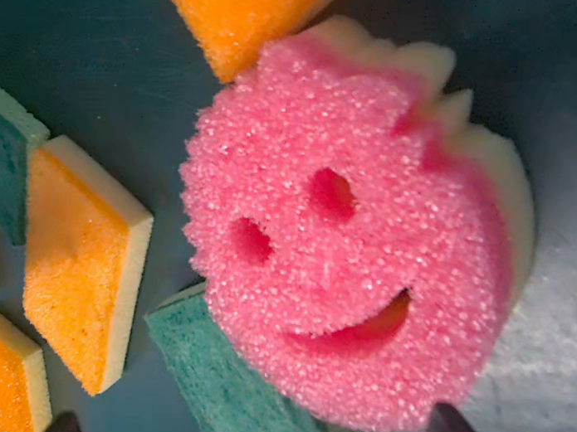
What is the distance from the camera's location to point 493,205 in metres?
0.136

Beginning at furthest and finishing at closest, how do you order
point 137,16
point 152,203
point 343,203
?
1. point 152,203
2. point 137,16
3. point 343,203

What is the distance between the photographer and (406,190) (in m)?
0.133

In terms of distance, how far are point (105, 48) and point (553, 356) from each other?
0.197 m

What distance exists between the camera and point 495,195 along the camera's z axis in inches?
5.40

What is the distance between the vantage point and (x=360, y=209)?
14.3 cm

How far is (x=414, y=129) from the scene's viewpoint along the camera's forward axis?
0.437ft

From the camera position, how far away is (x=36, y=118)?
286 millimetres

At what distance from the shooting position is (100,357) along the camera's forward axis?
0.295 meters

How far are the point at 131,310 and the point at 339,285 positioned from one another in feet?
0.539

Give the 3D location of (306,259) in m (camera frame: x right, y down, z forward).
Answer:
(0.005, 0.010, 0.161)

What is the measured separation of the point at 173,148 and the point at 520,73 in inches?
5.47

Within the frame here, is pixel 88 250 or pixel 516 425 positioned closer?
pixel 516 425

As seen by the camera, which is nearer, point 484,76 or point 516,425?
point 484,76

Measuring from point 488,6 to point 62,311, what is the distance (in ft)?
0.835

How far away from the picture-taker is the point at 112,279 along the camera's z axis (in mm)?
261

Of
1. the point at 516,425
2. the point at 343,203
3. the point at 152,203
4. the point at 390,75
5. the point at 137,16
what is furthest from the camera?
the point at 152,203

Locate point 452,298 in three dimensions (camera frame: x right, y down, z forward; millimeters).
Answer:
(37, 16, 137)

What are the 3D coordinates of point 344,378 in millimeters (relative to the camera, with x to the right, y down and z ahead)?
(15, 41, 170)

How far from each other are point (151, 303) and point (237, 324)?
4.24 inches

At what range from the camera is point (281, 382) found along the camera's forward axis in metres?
0.186

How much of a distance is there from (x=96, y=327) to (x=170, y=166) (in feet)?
0.309

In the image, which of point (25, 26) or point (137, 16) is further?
point (25, 26)
